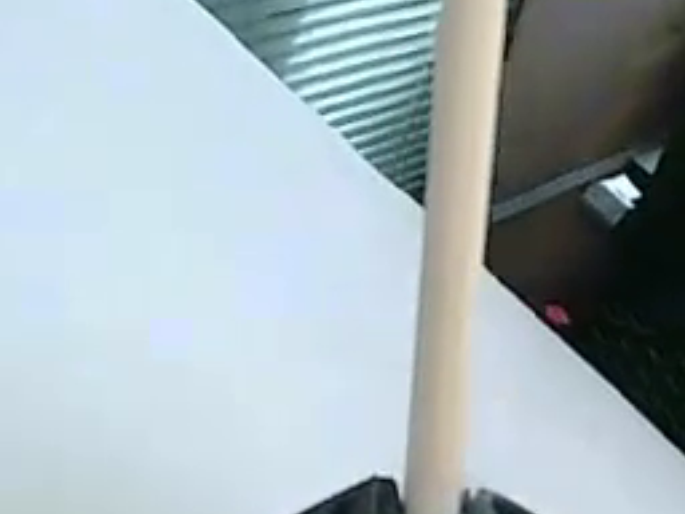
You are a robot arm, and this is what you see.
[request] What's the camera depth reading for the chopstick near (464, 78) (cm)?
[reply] 13.4
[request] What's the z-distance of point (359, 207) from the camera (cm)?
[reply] 47.5
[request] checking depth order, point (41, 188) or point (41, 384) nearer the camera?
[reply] point (41, 384)
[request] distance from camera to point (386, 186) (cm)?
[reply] 48.9
